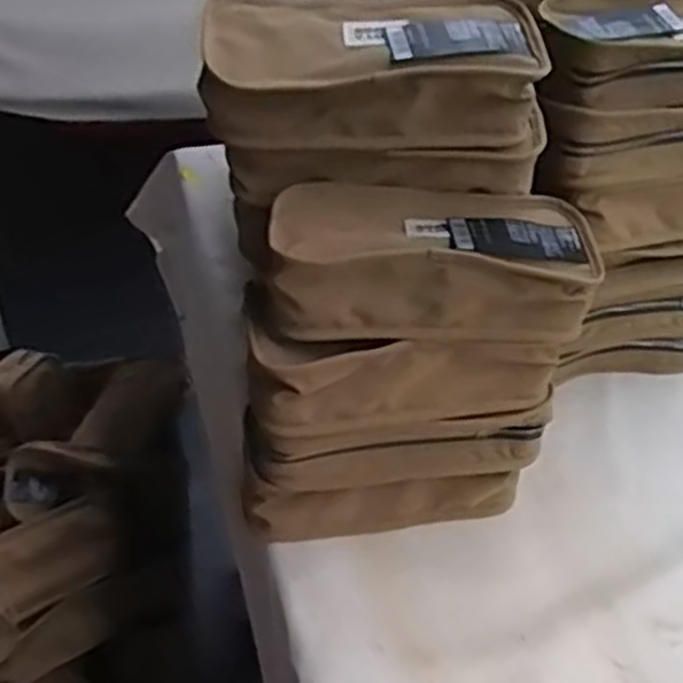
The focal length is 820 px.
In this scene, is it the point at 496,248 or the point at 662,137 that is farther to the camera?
the point at 662,137

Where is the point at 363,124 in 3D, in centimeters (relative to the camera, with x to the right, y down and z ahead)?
(1.3, -12.4, 46.9)

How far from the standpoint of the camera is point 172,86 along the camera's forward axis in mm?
1545

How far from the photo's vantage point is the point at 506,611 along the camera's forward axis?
498 millimetres

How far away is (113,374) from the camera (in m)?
1.173

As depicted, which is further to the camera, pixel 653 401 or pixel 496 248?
pixel 653 401

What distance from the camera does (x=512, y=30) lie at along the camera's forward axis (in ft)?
1.555

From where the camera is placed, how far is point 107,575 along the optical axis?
2.975 feet

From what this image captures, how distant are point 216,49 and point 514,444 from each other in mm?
298

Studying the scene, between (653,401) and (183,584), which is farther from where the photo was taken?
(183,584)

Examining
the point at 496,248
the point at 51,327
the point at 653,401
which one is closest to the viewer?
the point at 496,248

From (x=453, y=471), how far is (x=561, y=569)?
9.6cm

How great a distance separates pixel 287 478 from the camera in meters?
0.514

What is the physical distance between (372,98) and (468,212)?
95 mm

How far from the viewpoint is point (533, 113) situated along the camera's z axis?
0.491m

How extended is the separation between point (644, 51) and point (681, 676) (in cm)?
38.4

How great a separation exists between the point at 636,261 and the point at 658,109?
0.395 ft

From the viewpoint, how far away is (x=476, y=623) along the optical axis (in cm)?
49.3

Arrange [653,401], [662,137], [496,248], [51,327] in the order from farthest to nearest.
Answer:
[51,327] → [653,401] → [662,137] → [496,248]

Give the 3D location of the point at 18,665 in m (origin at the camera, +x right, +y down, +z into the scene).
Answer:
(-0.305, 0.311, 0.837)

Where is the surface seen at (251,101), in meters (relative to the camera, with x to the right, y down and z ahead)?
(-0.048, -0.132, 0.459)

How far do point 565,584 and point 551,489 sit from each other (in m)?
0.078

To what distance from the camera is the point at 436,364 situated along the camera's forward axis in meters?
0.483
